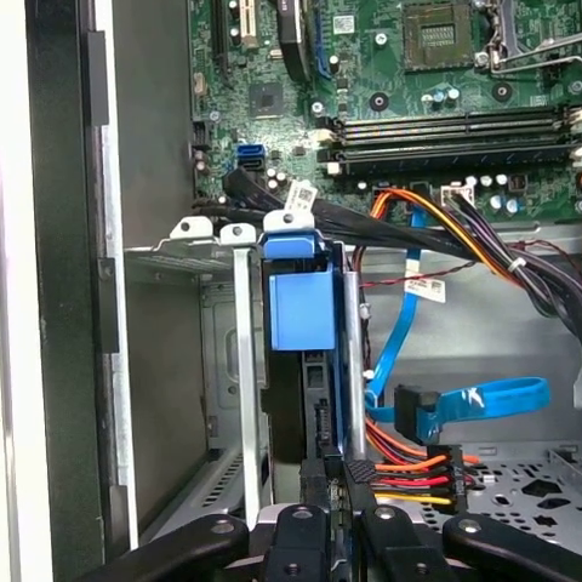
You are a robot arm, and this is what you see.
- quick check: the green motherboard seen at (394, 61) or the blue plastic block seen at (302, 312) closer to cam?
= blue plastic block
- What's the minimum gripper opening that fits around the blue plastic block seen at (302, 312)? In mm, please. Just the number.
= 22
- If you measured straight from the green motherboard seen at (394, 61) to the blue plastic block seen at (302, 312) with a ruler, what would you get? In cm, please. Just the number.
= 21.4
